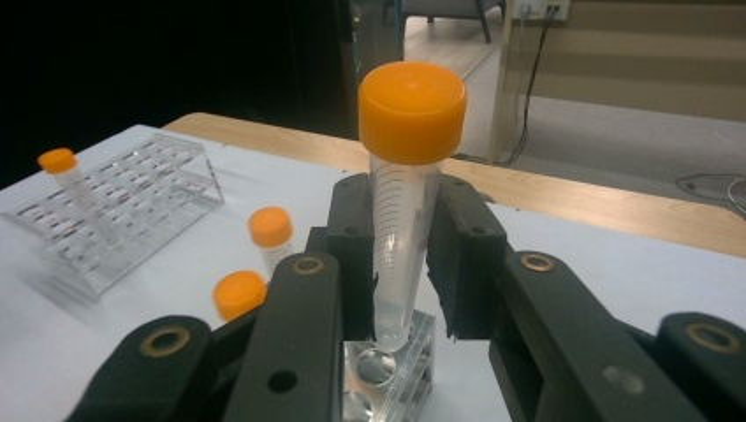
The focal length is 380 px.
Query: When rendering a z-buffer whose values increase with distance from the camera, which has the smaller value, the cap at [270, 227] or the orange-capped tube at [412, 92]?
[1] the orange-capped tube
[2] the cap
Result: [1] the orange-capped tube
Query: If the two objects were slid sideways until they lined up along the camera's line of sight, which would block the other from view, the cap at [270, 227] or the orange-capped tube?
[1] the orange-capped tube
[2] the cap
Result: [1] the orange-capped tube
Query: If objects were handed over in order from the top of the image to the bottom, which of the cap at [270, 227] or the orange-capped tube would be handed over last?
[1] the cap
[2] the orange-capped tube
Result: [1] the cap
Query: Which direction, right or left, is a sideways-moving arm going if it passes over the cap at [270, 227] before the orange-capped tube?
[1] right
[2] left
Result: [1] right
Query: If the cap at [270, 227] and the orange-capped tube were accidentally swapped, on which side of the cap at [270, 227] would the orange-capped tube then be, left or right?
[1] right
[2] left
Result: [2] left
